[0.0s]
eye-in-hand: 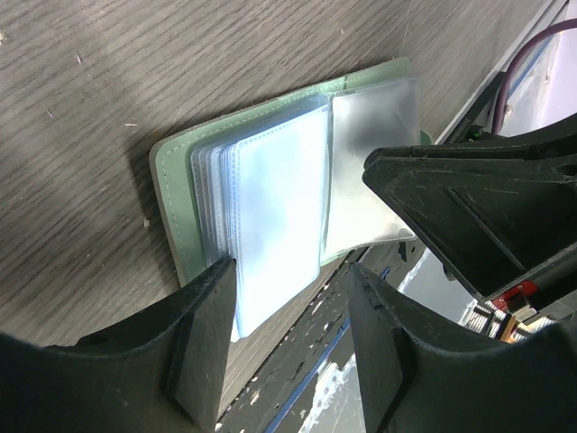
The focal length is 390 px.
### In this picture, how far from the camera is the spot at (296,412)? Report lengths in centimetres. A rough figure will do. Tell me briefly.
The depth of the spot at (296,412) is 28 centimeters.

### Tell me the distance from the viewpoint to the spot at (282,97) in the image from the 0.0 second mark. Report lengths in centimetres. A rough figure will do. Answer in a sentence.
The camera sees the spot at (282,97) in the image from the 0.0 second mark at a depth of 15 centimeters.

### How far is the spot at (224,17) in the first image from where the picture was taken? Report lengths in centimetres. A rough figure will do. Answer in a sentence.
The spot at (224,17) in the first image lies at roughly 13 centimeters from the camera.

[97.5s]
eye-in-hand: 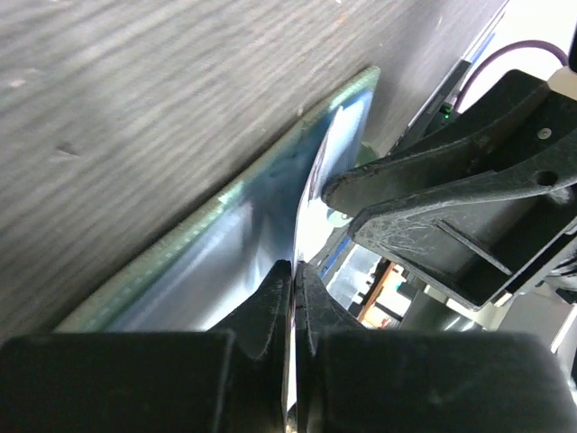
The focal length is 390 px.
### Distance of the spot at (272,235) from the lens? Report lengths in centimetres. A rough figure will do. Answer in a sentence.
Seen from the camera, the spot at (272,235) lies at a depth of 15 centimeters.

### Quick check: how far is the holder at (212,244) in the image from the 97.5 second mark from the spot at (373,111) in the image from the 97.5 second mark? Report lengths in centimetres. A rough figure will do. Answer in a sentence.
Going straight from the holder at (212,244) in the image from the 97.5 second mark to the spot at (373,111) in the image from the 97.5 second mark covers 13 centimeters.

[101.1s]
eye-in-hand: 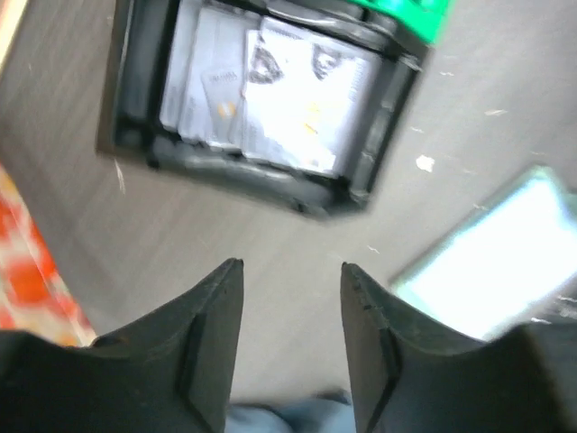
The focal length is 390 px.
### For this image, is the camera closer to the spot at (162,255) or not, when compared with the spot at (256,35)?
no

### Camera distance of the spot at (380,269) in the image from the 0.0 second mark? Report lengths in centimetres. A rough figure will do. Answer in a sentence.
The distance between the lens and the spot at (380,269) in the image from the 0.0 second mark is 31 centimeters.

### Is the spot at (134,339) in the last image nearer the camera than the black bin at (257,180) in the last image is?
yes

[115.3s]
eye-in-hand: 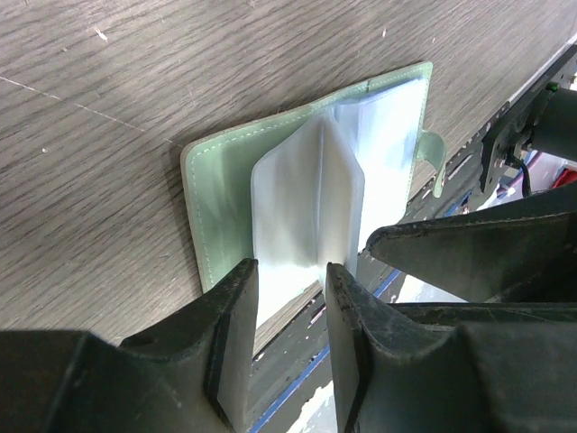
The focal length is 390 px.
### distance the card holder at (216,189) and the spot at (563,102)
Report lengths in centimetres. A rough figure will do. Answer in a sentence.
Measured in 3D, the distance from the card holder at (216,189) to the spot at (563,102) is 37 centimeters.

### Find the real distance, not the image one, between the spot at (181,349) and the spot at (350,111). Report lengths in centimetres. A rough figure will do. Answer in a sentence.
The distance from the spot at (181,349) to the spot at (350,111) is 14 centimeters.

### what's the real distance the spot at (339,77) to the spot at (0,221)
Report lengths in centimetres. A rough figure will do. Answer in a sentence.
distance from the spot at (339,77) to the spot at (0,221) is roughly 13 centimeters

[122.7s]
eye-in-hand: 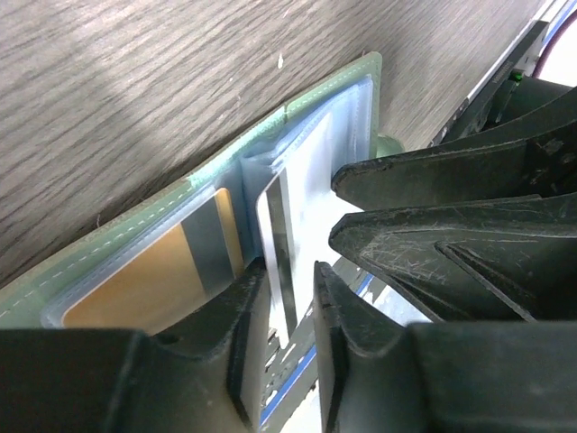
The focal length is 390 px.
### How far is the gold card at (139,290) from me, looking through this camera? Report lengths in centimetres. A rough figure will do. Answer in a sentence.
Measured from the camera, the gold card at (139,290) is 10 centimeters away.

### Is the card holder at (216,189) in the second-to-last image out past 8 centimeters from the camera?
yes

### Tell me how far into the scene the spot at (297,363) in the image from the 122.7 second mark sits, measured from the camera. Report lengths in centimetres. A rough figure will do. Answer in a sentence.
The z-distance from the camera to the spot at (297,363) in the image from the 122.7 second mark is 24 centimeters.

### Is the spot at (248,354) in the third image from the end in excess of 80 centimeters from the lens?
no

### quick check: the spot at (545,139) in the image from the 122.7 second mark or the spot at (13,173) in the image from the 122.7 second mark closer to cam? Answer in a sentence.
Comparing the spot at (545,139) in the image from the 122.7 second mark with the spot at (13,173) in the image from the 122.7 second mark, the nearer to the camera is the spot at (13,173) in the image from the 122.7 second mark.

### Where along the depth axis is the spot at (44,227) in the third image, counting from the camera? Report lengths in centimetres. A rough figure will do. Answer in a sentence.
The distance from the camera to the spot at (44,227) in the third image is 32 centimeters.

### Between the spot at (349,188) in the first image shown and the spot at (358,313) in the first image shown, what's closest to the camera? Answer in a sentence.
The nearer to the camera, of the spot at (349,188) in the first image shown and the spot at (358,313) in the first image shown, is the spot at (358,313) in the first image shown.

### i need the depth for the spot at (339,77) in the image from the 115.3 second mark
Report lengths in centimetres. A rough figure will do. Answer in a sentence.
The photo places the spot at (339,77) in the image from the 115.3 second mark at a depth of 17 centimeters.

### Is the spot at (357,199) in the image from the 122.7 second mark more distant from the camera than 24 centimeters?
no

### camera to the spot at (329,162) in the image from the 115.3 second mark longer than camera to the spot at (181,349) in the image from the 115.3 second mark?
yes

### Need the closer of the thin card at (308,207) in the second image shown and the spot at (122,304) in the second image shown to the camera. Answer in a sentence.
Out of the thin card at (308,207) in the second image shown and the spot at (122,304) in the second image shown, closest to the camera is the spot at (122,304) in the second image shown.

